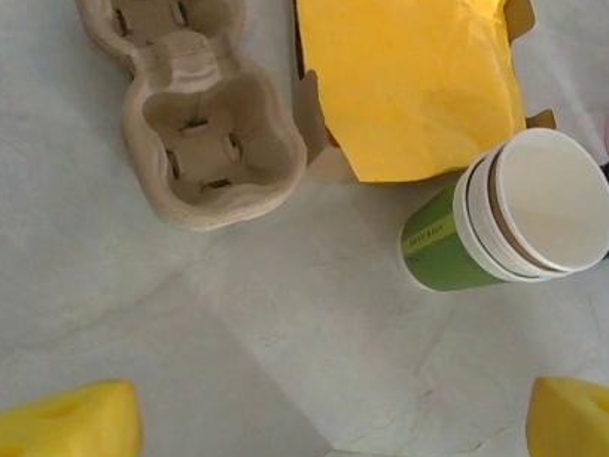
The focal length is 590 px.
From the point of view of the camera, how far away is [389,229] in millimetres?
456

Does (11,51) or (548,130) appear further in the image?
(11,51)

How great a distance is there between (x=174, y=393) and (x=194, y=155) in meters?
0.153

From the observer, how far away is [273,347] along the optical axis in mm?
399

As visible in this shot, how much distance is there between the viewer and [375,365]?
1.387 feet

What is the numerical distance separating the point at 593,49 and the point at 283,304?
1.516 feet

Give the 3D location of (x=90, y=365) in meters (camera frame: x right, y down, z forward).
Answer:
(-0.127, 0.081, 0.356)

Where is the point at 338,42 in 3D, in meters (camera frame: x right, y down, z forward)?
(0.026, -0.141, 0.435)

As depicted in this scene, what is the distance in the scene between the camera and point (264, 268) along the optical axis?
0.411 meters

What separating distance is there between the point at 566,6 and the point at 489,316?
37.8 centimetres

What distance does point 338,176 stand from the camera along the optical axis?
17.22 inches

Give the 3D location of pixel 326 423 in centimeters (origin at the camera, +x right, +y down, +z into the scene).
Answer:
(1.5, 13.0, 39.9)

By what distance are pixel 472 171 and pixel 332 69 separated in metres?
0.136

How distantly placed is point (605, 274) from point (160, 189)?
16.24 inches

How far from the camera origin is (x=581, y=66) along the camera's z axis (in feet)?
1.965

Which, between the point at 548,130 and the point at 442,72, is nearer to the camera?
the point at 548,130

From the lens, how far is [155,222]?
0.392 metres

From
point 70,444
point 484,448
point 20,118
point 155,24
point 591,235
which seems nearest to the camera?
point 70,444

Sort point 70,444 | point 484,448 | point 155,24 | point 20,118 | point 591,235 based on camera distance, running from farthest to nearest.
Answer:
point 484,448 > point 155,24 > point 20,118 > point 591,235 > point 70,444

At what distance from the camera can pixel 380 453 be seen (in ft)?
1.337

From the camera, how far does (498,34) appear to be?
1.664 feet

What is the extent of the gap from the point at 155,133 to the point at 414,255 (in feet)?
0.650

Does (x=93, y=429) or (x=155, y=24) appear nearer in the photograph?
(x=93, y=429)
